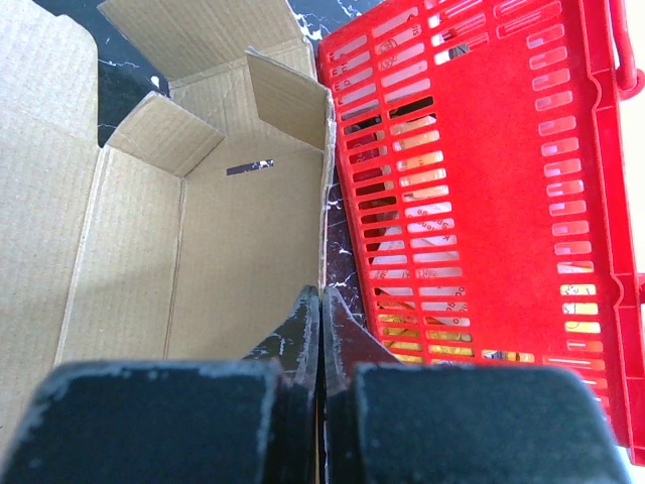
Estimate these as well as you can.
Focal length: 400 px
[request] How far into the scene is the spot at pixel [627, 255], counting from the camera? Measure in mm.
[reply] 277mm
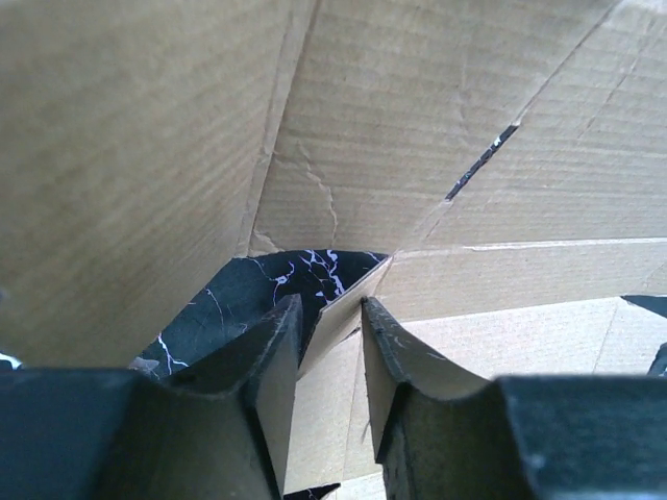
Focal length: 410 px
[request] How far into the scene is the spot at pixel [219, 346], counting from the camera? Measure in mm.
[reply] 232mm
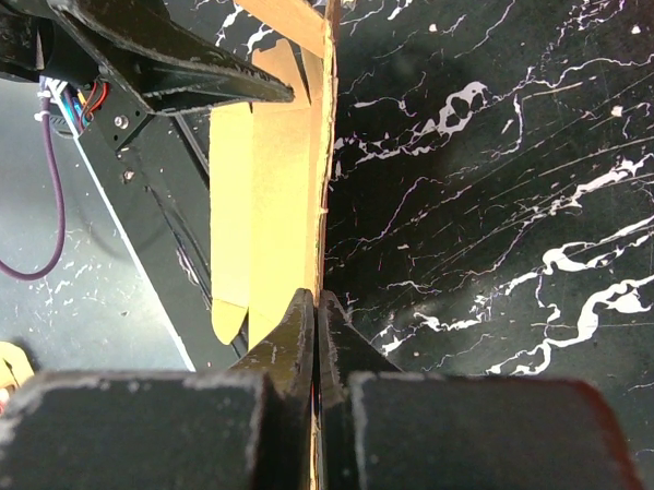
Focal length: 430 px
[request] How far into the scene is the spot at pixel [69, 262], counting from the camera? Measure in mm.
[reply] 505mm
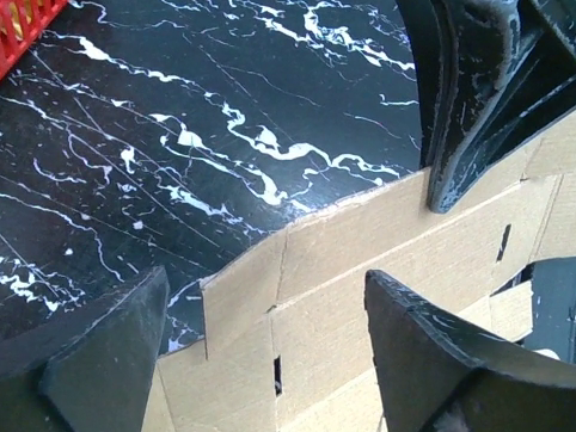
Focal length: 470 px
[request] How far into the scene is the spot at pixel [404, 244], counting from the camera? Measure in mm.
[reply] 223mm
